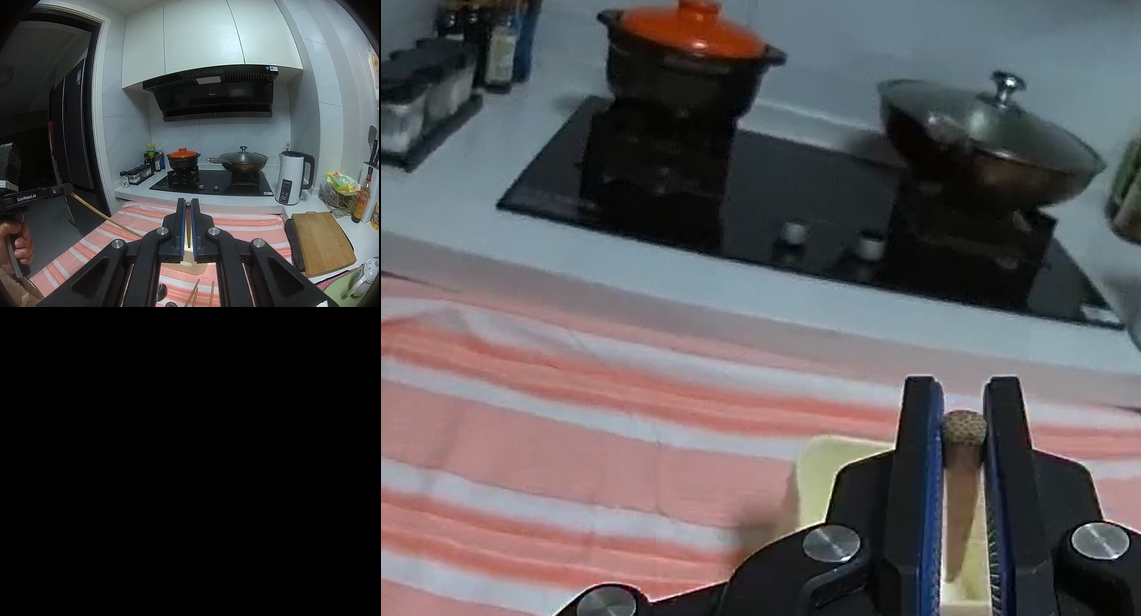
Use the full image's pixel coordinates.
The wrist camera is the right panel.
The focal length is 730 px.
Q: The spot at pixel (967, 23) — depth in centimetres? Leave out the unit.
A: 111.7
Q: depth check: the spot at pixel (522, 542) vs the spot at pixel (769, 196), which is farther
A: spot at pixel (769, 196)
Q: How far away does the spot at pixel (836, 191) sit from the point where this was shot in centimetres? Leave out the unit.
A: 102.1
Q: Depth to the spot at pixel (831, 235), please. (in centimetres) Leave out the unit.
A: 89.5
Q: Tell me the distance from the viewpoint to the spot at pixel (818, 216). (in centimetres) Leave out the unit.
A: 93.4
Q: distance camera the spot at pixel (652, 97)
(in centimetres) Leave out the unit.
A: 86.6
